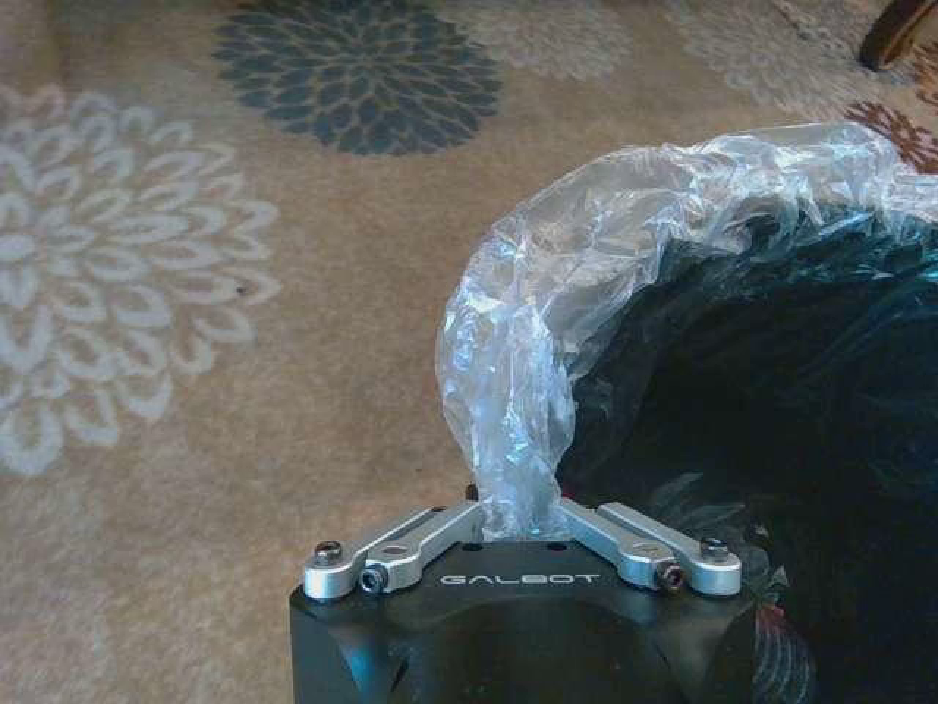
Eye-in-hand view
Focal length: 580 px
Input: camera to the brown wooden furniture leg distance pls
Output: Approximately 1.082 m
